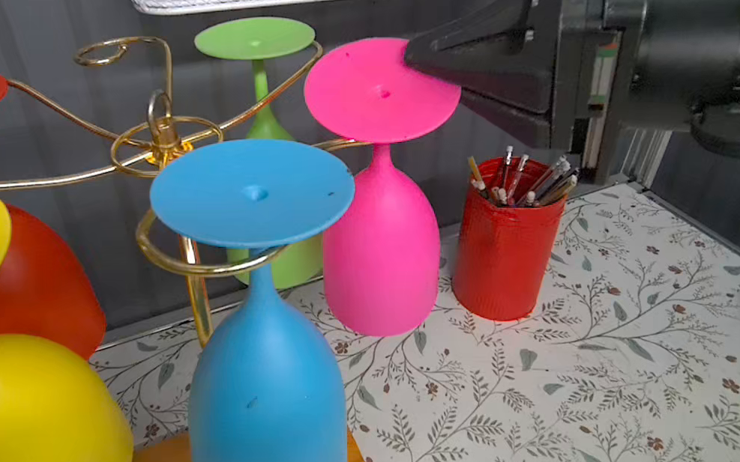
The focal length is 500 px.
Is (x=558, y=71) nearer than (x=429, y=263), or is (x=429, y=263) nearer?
(x=558, y=71)

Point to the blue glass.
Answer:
[265, 412]

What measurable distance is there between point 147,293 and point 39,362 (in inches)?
15.66

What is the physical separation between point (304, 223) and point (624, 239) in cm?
69.8

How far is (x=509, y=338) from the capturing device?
0.60m

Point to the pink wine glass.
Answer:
(381, 248)

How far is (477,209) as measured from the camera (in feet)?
1.83

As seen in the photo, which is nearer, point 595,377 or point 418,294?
point 418,294

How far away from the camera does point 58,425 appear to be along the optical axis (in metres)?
0.23

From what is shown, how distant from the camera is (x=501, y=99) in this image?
235 mm

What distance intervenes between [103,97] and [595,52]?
43.5 centimetres

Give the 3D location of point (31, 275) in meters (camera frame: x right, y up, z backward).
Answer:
(-0.199, -0.025, -0.286)

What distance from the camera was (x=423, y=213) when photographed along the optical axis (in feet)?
1.00

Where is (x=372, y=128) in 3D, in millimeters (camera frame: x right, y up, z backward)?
(1, 45, -236)

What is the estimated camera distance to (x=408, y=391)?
53.5cm

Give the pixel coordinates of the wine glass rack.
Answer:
(158, 139)

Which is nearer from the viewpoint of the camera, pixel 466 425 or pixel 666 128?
pixel 666 128

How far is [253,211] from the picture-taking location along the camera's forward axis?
17.9 cm

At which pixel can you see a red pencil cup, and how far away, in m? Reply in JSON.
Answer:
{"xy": [504, 257], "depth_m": 0.565}

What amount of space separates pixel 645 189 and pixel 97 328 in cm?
85.3

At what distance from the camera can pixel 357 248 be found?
0.30m
